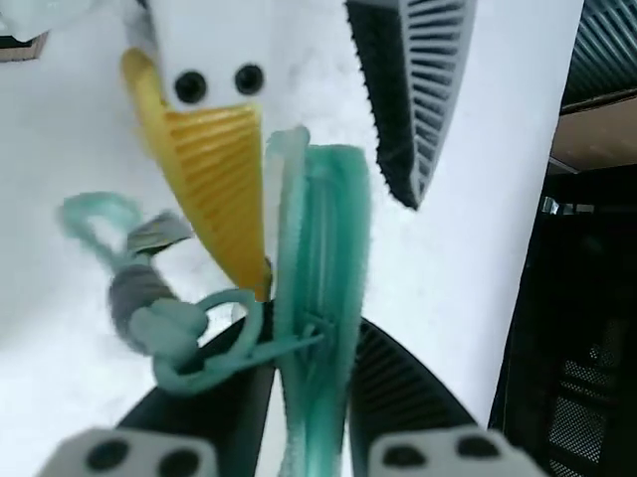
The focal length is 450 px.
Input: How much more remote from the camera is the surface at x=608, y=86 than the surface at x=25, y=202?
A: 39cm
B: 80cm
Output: B
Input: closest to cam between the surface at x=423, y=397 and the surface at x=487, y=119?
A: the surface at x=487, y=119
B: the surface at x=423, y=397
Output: B
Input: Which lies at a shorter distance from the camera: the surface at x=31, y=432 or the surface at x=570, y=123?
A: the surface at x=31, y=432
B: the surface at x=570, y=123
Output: A
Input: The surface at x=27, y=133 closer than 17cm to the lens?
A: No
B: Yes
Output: A
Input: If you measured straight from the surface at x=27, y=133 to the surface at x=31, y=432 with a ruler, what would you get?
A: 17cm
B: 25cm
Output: A
